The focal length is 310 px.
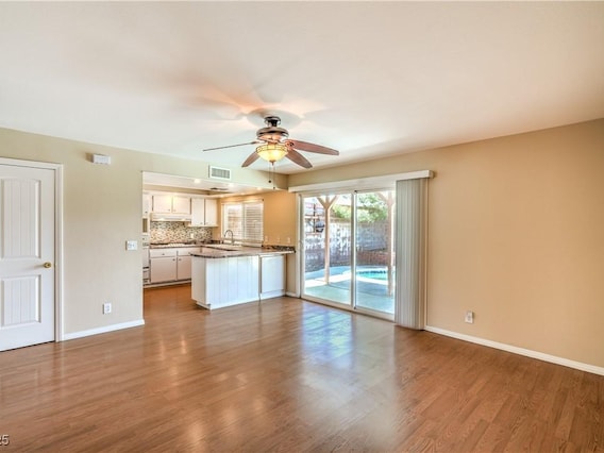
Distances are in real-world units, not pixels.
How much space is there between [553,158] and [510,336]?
2.05 metres

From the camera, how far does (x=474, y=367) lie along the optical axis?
3.25 meters

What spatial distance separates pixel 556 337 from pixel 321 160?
366cm

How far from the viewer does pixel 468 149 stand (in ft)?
13.2

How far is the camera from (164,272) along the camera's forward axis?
7.10m

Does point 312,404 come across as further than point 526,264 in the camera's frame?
No

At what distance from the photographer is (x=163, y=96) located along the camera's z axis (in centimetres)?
254

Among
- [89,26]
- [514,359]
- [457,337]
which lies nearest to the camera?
[89,26]

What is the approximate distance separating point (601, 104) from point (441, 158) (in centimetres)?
162

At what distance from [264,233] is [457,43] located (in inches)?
215

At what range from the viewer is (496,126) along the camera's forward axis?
338 centimetres

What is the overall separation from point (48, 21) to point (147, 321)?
3994mm

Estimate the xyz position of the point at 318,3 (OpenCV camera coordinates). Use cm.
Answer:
(8, -110, 152)

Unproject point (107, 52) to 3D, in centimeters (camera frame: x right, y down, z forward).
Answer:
(-123, -110, 189)

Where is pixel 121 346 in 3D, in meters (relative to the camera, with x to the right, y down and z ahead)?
(-2.16, 1.43, 3.57)

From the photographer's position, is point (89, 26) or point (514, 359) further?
point (514, 359)

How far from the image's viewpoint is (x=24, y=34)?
1699 mm

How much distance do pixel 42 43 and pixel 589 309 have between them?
16.7ft

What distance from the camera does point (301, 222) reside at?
241 inches

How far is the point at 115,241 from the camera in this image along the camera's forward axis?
13.5 ft

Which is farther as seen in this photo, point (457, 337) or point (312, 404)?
point (457, 337)

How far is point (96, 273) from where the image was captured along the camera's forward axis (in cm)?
396

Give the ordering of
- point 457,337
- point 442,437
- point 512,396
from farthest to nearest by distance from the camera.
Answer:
1. point 457,337
2. point 512,396
3. point 442,437
